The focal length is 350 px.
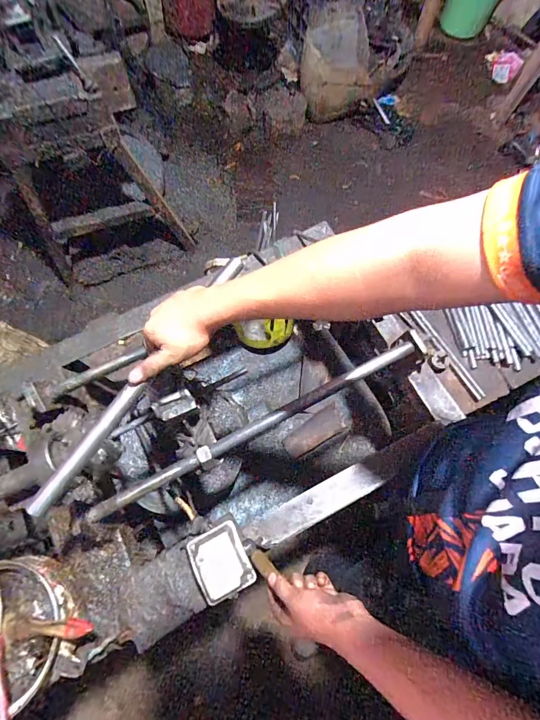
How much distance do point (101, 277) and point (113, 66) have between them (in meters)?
0.775

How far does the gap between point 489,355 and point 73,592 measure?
838 millimetres

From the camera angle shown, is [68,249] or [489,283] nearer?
[489,283]

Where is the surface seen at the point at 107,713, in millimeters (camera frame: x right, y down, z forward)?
(-492, 1072, 1070)

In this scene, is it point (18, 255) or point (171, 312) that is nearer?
point (171, 312)

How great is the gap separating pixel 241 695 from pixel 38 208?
5.644ft

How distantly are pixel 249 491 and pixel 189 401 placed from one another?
20.02 inches

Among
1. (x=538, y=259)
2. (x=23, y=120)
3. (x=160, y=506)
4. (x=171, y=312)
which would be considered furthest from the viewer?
(x=23, y=120)

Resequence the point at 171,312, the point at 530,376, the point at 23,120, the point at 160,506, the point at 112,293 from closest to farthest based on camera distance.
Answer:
the point at 171,312, the point at 530,376, the point at 160,506, the point at 23,120, the point at 112,293

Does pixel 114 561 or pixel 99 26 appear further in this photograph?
pixel 99 26

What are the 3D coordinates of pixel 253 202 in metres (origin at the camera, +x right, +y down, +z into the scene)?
(-0.077, -0.755, 1.687)

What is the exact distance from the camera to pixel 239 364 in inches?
41.59

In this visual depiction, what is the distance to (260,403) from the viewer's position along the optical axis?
3.364ft

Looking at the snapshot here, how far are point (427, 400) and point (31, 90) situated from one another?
3.863 feet

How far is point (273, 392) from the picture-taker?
3.426 feet

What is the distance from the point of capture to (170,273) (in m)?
1.561

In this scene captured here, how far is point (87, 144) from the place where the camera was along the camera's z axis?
1.020 m

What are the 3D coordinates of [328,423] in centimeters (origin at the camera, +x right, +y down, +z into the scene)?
(16.5, 18.0, 99.7)

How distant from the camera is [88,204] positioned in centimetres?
122.1

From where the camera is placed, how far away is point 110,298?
1.567 m

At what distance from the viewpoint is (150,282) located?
1.565 meters

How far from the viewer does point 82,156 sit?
3.468 ft

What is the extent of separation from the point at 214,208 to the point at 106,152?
2.237ft
